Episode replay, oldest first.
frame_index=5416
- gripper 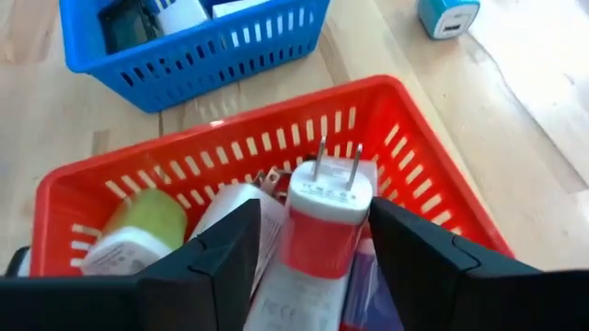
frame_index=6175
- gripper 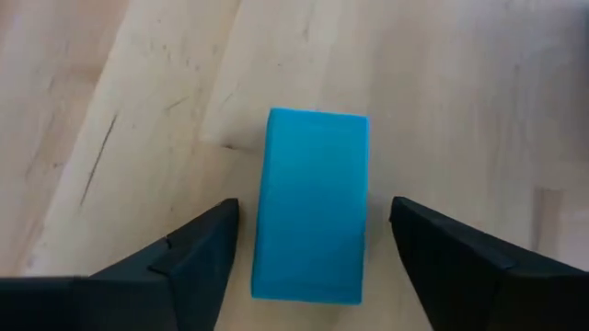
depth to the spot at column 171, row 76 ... 5 inches
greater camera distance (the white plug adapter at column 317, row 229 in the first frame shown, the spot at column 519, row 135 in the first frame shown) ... the spot at column 519, row 135 in the first frame shown
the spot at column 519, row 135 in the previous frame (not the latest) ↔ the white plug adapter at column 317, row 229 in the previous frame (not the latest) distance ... 6 inches
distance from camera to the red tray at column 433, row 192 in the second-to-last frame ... 5 inches
